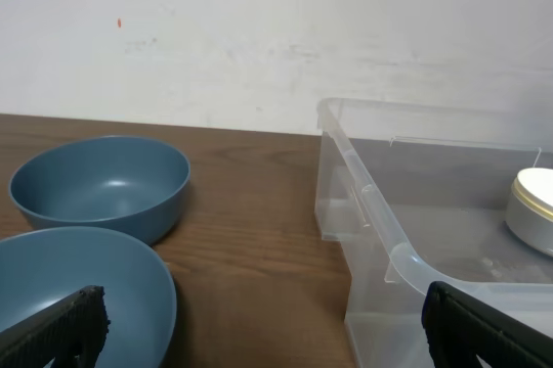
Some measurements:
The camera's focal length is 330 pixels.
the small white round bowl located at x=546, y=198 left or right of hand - Right.
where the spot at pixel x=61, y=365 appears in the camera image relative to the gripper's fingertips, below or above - Below.
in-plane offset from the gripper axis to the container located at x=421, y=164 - 19.9 cm to the right / 8.2 cm down.
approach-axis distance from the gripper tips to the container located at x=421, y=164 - 30.3 cm.
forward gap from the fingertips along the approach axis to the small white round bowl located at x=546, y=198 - 23.6 cm.
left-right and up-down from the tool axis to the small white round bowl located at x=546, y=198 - 30.5 cm to the right / 9.4 cm down.
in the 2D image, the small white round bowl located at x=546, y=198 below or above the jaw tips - Above.
